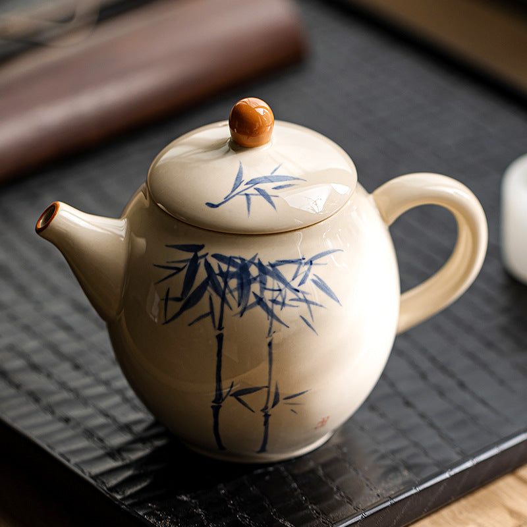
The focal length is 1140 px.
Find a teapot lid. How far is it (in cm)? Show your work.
Location: (251, 174)
Endpoints: (149, 174), (356, 174)
Apparent size = 356 - 149 = 207 px
Actual size ≈ 6.3 cm
Depth = focal length * actual size / apparent size = 1140 * 6.3 / 207 = 34.7 cm
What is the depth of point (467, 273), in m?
0.384
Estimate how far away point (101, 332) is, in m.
0.457
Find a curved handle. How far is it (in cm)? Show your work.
Location: (463, 248)
Endpoints: (431, 174), (443, 307)
Apparent size = sqrt((443 - 431)^2 + (307 - 174)^2) = 134 px
Actual size ≈ 4.4 cm
Depth = focal length * actual size / apparent size = 1140 * 4.4 / 134 = 37.4 cm
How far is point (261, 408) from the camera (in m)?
0.354
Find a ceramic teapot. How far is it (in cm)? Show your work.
Location: (260, 282)
Endpoints: (95, 309), (484, 243)
Apparent size = sqrt((484 - 95)^2 + (309 - 243)^2) = 395 px
Actual size ≈ 12.1 cm
Depth = focal length * actual size / apparent size = 1140 * 12.1 / 395 = 34.9 cm
